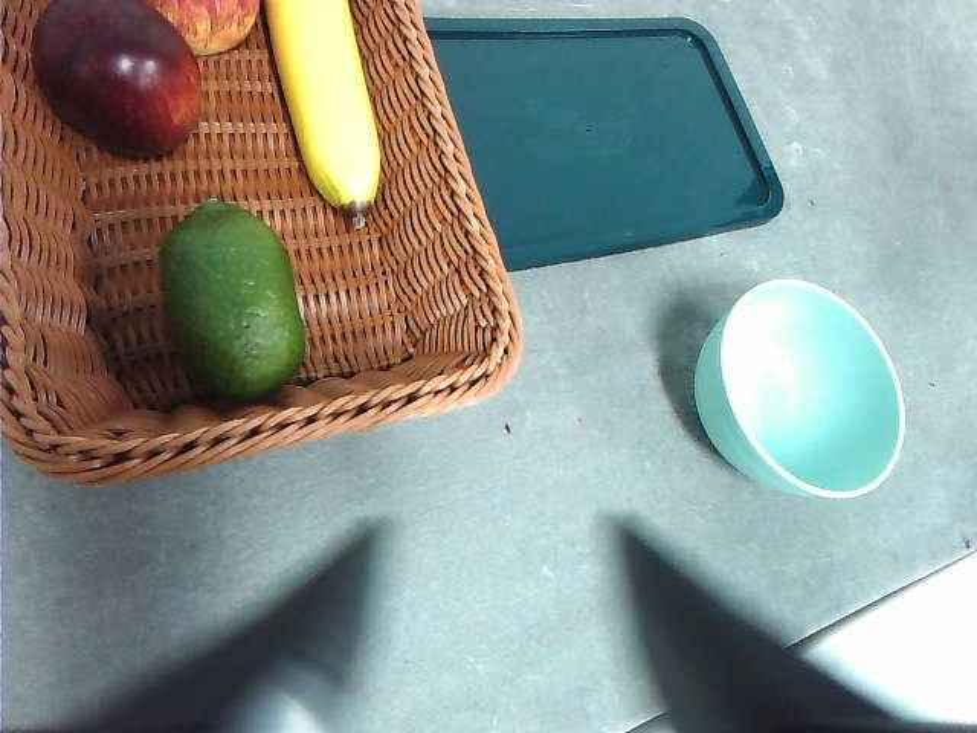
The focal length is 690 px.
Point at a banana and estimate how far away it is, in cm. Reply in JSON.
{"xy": [324, 100], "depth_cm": 32.8}
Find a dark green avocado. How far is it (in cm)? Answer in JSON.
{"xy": [234, 300], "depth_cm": 27.1}
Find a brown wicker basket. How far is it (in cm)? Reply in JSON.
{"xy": [460, 327], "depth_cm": 31.8}
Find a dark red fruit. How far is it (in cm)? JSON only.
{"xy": [121, 78], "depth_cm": 27.8}
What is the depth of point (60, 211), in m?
0.29
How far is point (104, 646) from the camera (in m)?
0.27
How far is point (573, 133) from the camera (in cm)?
43.9
